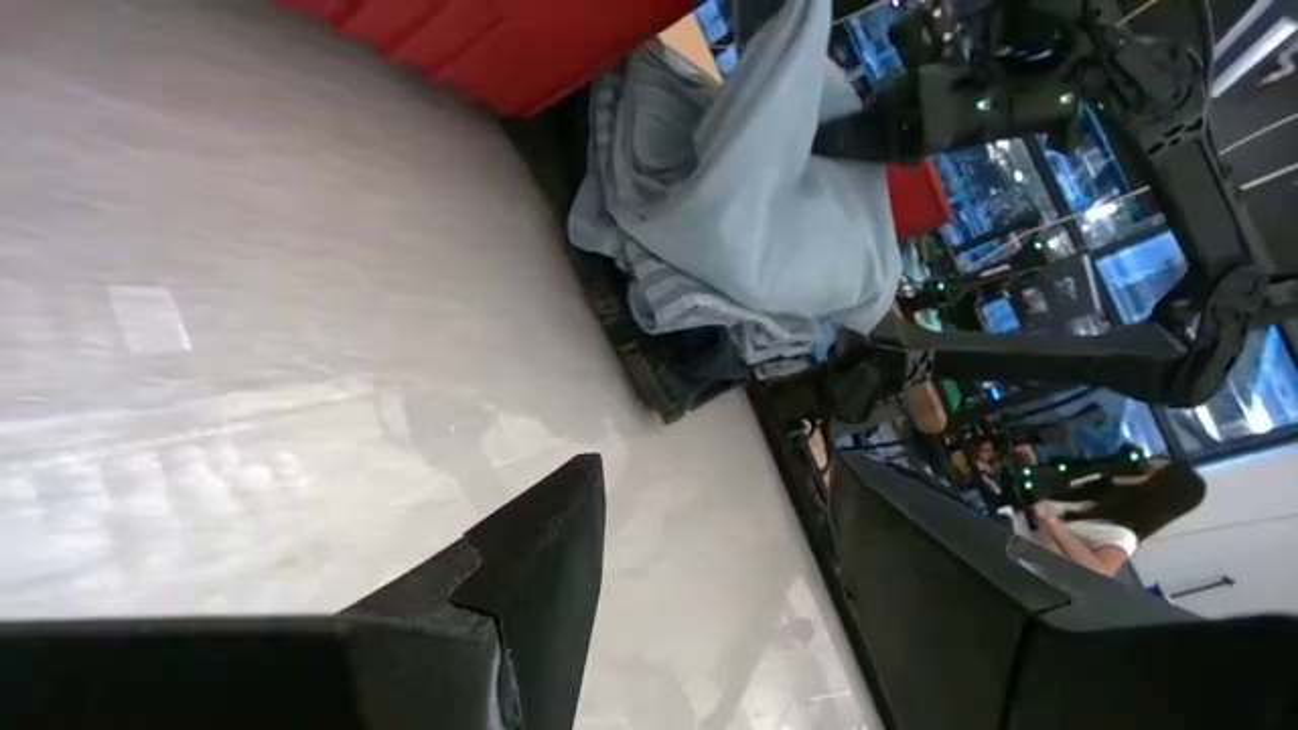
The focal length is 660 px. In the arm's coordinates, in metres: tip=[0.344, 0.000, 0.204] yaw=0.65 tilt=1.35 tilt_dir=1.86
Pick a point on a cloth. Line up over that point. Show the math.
Cloth: at (741, 224)
Where the gripper would land: (106, 707)
Gap right in the picture: about 0.138 m
Gap up in the picture: about 0.306 m
Picture right, in the arm's axes = (cos(yaw), sin(yaw)) = (cos(0.65), sin(0.65)) = (0.796, 0.605)
Picture up, in the arm's axes = (-sin(yaw), cos(yaw)) = (-0.605, 0.796)
Move = gap right * picture right + gap up * picture up = 0.138 * (0.796, 0.605) + 0.306 * (-0.605, 0.796) = (-0.075, 0.327) m
Target = tip + move = (0.344, 0.000) + (-0.075, 0.327) = (0.269, 0.327) m
Length of the move = sqrt((-0.075)^2 + 0.327^2) = 0.335 m
Already lined up (within 0.02 m)? 0.335 >= 0.02, so no
